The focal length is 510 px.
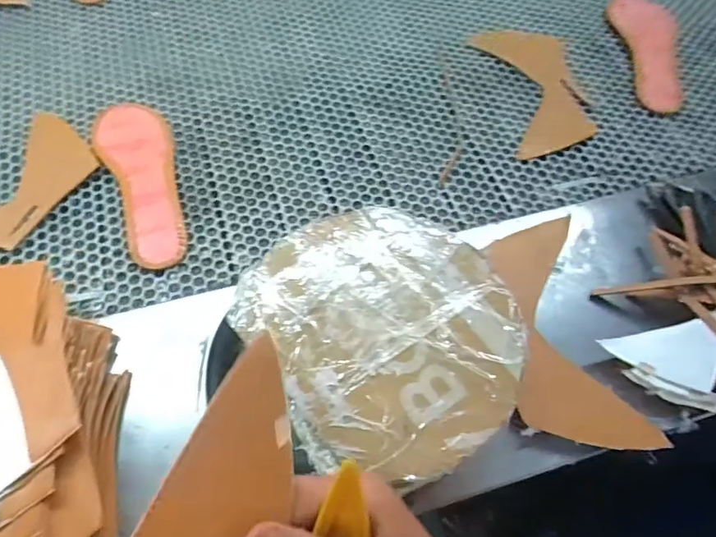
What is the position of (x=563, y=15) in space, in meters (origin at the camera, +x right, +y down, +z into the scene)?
(0.310, -0.383, 0.788)

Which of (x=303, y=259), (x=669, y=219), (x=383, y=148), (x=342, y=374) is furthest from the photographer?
(x=383, y=148)

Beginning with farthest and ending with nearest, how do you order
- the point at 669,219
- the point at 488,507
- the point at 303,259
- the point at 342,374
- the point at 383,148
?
1. the point at 488,507
2. the point at 383,148
3. the point at 669,219
4. the point at 303,259
5. the point at 342,374

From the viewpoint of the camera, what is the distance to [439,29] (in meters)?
0.760

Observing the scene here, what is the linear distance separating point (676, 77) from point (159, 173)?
695 millimetres

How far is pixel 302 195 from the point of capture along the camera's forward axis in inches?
23.40

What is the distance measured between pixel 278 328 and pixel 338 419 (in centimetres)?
8.5

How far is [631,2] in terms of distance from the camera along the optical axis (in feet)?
2.561

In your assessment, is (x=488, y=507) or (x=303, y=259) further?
(x=488, y=507)

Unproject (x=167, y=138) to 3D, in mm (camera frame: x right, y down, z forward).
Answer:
(-232, -158, 609)

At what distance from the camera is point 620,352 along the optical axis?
0.474 meters

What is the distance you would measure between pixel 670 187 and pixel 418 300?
34.5cm

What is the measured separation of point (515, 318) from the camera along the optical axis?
0.420m

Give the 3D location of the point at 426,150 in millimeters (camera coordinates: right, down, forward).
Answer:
(85, -147, 642)

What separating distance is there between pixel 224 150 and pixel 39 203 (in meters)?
0.216

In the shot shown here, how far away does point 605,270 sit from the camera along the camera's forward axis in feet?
1.782

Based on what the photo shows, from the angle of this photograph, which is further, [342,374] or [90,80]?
[90,80]

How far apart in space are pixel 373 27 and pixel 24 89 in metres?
0.492

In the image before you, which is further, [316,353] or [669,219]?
[669,219]

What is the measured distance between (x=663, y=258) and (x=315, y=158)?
39.0cm

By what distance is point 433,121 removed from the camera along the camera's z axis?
2.183ft

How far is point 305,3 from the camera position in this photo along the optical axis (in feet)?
2.528

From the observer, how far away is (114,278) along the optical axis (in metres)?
0.526
